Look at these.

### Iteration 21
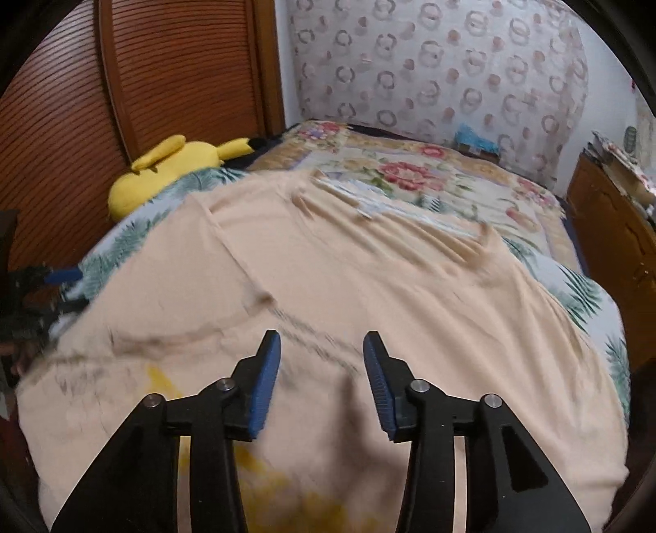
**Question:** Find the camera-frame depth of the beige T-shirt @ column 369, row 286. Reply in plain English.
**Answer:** The estimated depth of the beige T-shirt @ column 369, row 286 from the camera is 183mm.

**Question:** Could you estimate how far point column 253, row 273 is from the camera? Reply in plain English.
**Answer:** The z-distance from the camera to point column 253, row 273 is 198mm.


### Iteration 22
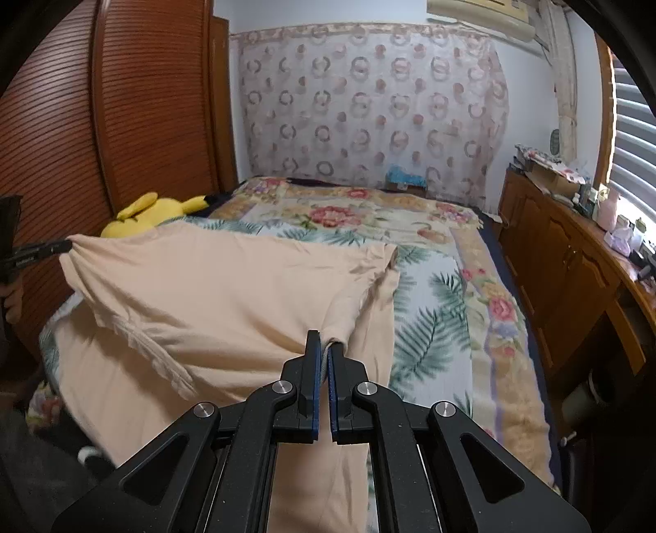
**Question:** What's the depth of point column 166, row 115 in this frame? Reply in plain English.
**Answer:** The distance from the camera to point column 166, row 115 comes out to 857mm.

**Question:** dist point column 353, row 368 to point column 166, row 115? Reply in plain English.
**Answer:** A string stretched from point column 353, row 368 to point column 166, row 115 would measure 1316mm.

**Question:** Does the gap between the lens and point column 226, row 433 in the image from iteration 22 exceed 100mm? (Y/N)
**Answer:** N

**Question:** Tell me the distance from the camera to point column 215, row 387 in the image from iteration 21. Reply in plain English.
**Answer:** The camera sees point column 215, row 387 in the image from iteration 21 at a depth of 73mm.

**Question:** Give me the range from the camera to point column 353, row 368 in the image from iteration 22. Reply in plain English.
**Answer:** Point column 353, row 368 in the image from iteration 22 is at a depth of 95mm.

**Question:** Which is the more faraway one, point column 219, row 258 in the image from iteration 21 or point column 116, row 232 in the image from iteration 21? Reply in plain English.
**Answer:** Of the pair point column 219, row 258 in the image from iteration 21 and point column 116, row 232 in the image from iteration 21, the one farther out is point column 116, row 232 in the image from iteration 21.

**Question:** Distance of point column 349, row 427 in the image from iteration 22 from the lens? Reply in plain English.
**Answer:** The z-distance from the camera to point column 349, row 427 in the image from iteration 22 is 66mm.

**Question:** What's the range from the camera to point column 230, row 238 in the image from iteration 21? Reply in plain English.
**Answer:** The camera is separated from point column 230, row 238 in the image from iteration 21 by 229mm.

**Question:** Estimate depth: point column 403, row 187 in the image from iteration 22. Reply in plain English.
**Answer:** Judging by eye, point column 403, row 187 in the image from iteration 22 is 1742mm from the camera.

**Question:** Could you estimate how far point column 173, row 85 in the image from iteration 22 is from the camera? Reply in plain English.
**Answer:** Along the camera's viewing axis, point column 173, row 85 in the image from iteration 22 is 815mm out.

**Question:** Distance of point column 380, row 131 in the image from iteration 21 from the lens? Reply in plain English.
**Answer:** Point column 380, row 131 in the image from iteration 21 appears at a camera distance of 1161mm.

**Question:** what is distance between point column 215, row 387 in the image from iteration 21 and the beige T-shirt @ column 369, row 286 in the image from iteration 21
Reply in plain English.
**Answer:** A straight line from point column 215, row 387 in the image from iteration 21 to the beige T-shirt @ column 369, row 286 in the image from iteration 21 would be 133mm long.

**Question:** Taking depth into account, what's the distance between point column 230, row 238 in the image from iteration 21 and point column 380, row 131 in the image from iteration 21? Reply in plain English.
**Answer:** From point column 230, row 238 in the image from iteration 21 to point column 380, row 131 in the image from iteration 21 it is 1238mm.

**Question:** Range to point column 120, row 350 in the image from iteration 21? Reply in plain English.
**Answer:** The depth of point column 120, row 350 in the image from iteration 21 is 150mm.

